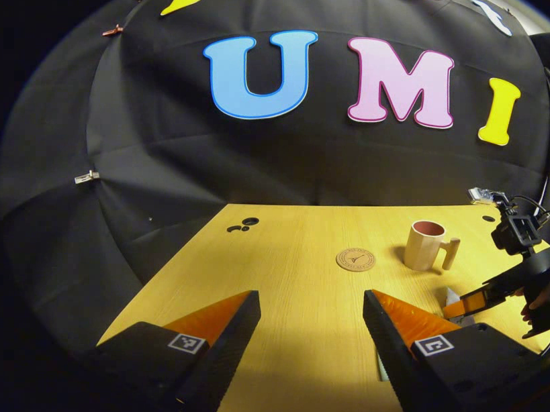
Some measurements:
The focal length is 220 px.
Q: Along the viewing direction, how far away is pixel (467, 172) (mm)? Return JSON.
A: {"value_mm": 516}
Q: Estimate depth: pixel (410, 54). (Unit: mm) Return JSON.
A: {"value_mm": 372}
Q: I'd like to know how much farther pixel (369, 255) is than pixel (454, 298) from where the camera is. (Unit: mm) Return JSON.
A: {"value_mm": 194}
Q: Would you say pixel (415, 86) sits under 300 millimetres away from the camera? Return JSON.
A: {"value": false}
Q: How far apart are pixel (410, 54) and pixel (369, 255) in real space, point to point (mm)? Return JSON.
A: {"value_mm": 655}
